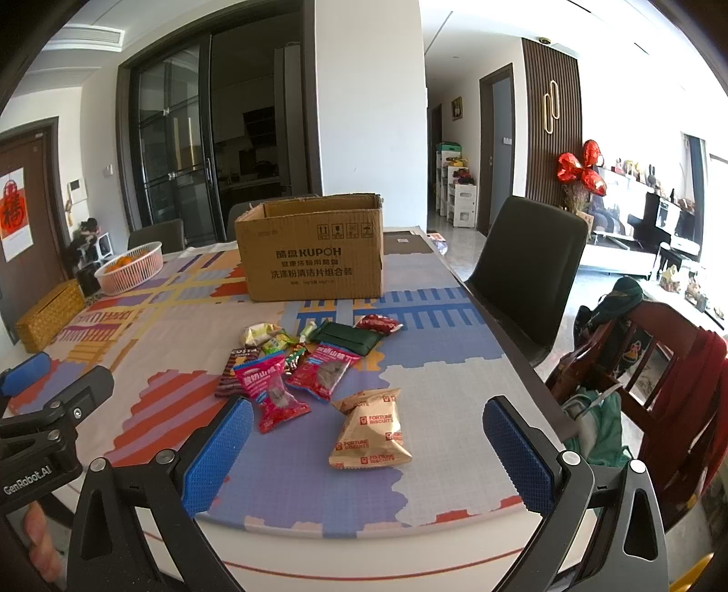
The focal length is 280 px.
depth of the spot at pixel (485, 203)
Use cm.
about 329 cm

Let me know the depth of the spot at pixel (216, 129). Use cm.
about 280 cm

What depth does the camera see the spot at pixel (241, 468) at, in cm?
about 21 cm

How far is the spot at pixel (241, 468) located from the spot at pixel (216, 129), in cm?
about 419 cm

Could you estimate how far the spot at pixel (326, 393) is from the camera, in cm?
about 28 cm

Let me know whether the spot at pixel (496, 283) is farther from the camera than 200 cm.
no

